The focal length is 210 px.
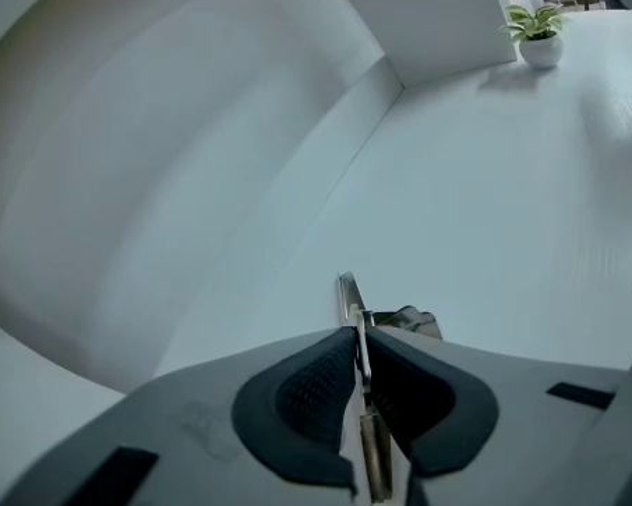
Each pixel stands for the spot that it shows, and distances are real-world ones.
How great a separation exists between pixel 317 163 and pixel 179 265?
0.827ft

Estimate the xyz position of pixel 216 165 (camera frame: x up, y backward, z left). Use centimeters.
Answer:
(12.8, -29.5, 15.4)

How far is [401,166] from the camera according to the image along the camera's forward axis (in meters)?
0.216

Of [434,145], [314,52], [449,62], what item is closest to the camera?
[434,145]

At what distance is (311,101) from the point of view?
13.51 inches

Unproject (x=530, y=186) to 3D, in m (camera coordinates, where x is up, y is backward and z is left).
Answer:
(0.045, -0.100, -0.155)

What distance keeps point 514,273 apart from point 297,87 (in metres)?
0.425

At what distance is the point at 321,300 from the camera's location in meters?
0.200

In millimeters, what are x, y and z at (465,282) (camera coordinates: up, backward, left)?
(-22, -116, -95)

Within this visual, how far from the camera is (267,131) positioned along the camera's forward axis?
320 mm

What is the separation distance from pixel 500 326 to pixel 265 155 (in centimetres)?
36.8

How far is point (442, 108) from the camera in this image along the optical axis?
8.41 inches

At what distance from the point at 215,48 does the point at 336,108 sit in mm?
227

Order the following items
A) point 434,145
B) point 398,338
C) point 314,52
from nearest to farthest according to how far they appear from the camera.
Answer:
point 398,338
point 434,145
point 314,52

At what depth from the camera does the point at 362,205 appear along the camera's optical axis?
229 mm

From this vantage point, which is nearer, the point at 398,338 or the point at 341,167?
the point at 398,338

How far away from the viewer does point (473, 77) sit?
0.195m

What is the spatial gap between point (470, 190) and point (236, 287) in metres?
0.267

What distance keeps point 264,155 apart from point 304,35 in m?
0.272

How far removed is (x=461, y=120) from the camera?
0.179 m

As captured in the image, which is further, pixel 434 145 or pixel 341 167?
pixel 341 167

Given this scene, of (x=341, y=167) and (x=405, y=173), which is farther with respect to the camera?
(x=341, y=167)

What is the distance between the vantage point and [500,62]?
0.163m
